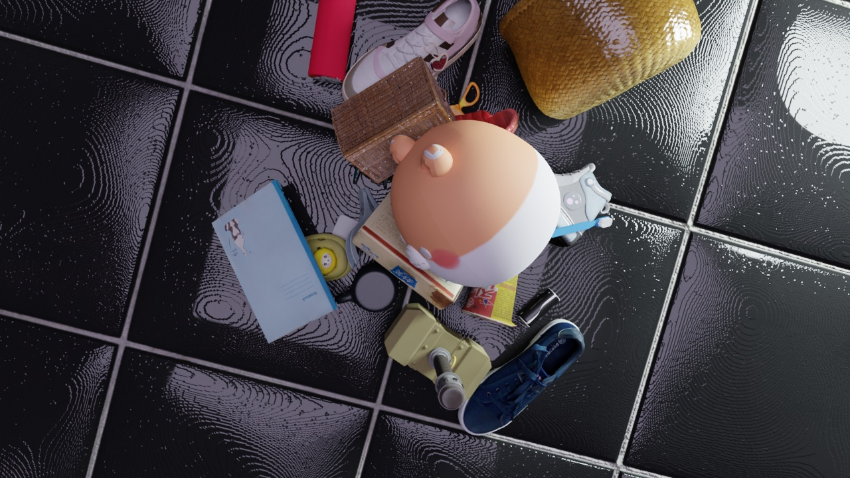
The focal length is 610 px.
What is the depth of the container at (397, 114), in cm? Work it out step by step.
Opposite edges: (342, 156), (444, 93)
Real size across the line of sight ≈ 20.6 cm
Apparent size = √((444 - 342)² + (156 - 93)²) = 120 px
Distance from the camera = focal length · real size / apparent size = 610 · 20.6 / 120 = 104.7 cm
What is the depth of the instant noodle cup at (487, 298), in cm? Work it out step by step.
Opposite edges: (462, 308), (513, 307)
Real size across the line of sight ≈ 9.6 cm
Apparent size = √((513 - 462)² + (308 - 307)²) = 51 px
Distance from the camera = focal length · real size / apparent size = 610 · 9.6 / 51 = 114.8 cm
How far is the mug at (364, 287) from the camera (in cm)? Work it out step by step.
Opposite edges: (374, 262), (338, 303)
Real size across the line of sight ≈ 10.1 cm
Apparent size = √((374 - 338)² + (303 - 262)²) = 55 px
Distance from the camera = focal length · real size / apparent size = 610 · 10.1 / 55 = 112.0 cm
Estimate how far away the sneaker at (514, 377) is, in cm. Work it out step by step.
Opposite edges: (465, 430), (577, 325)
Real size across the line of sight ≈ 28.6 cm
Apparent size = √((577 - 465)² + (430 - 325)²) = 154 px
Distance from the camera = focal length · real size / apparent size = 610 · 28.6 / 154 = 113.3 cm
